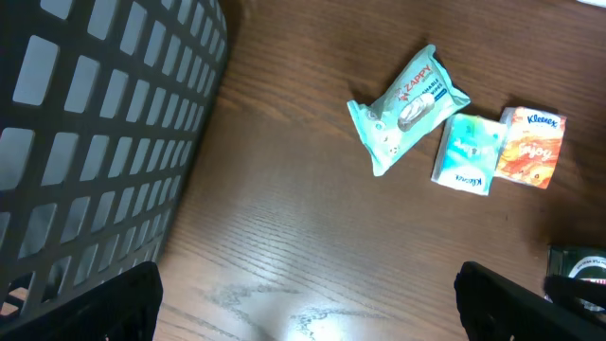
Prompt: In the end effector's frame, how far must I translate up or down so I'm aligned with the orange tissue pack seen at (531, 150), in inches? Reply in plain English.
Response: For the arm to point straight at the orange tissue pack seen at (531, 150), its up/down shift in gripper coordinates is 1.6 in down.

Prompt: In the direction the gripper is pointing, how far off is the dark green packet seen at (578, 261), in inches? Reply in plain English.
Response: The forward offset of the dark green packet seen at (578, 261) from the gripper's fingertips along the gripper's axis is 6.4 in.

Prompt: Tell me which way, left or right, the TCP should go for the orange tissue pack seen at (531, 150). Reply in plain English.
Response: Relative to my fingers, the orange tissue pack seen at (531, 150) is on my right.

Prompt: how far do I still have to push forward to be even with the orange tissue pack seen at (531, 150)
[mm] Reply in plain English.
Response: The along-axis distance from the fingertips to the orange tissue pack seen at (531, 150) works out to 206 mm.

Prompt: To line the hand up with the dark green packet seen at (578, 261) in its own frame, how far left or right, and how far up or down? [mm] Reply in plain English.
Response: In the gripper frame, pointing the fingers straight at the dark green packet seen at (578, 261) calls for a shift of 272 mm to the right and 143 mm down.

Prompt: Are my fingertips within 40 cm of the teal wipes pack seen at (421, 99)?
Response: yes

